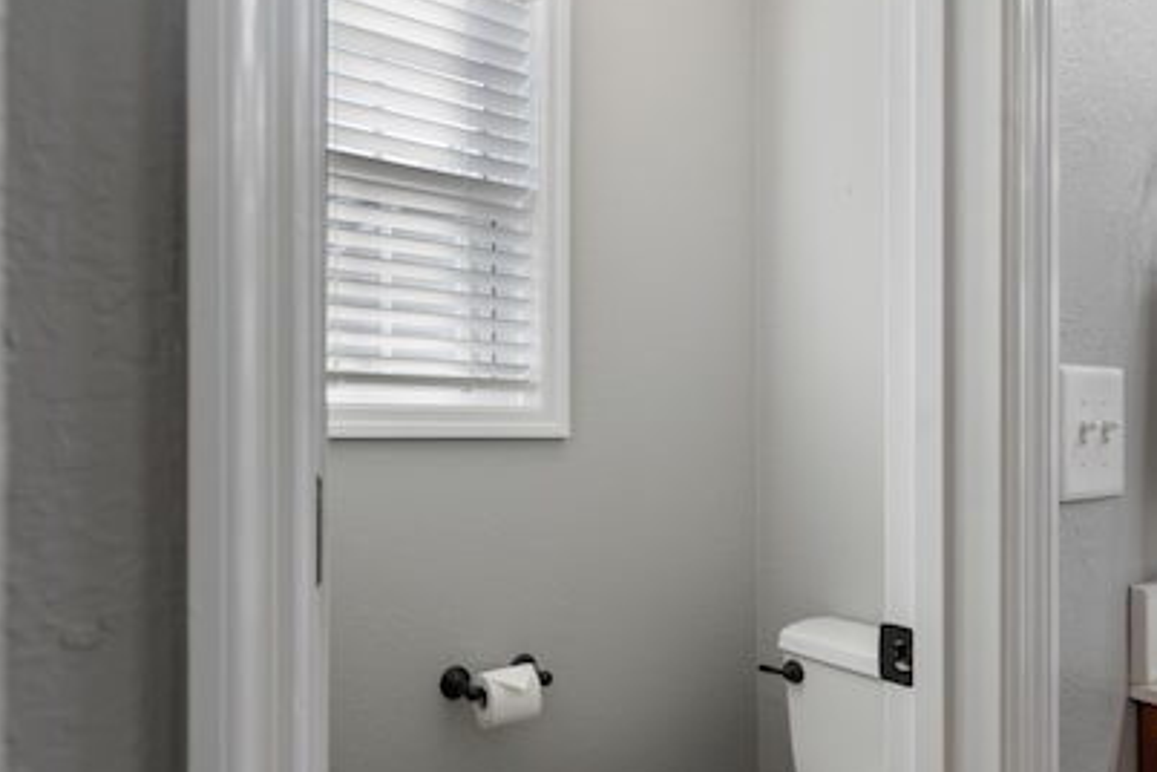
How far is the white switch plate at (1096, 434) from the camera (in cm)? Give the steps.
Opposite edges: (1092, 365), (1092, 500)
True size ≈ 14.4 cm
Apparent size = 500 − 365 = 135 px
Focal length ≈ 890 px
Distance = focal length × true size / apparent size = 890 × 14.4 / 135 = 94.9 cm
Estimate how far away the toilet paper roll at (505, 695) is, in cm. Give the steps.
Opposite edges: (474, 703), (543, 703)
True size ≈ 12.6 cm
Apparent size = 543 − 474 = 69 px
Distance = focal length × true size / apparent size = 890 × 12.6 / 69 = 162.5 cm
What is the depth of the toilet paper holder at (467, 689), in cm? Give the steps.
Opposite edges: (439, 691), (551, 673)
True size ≈ 20.8 cm
Apparent size = √((551 − 439)² + (691 − 673)²) = 113 px
Distance = focal length × true size / apparent size = 890 × 20.8 / 113 = 163.8 cm
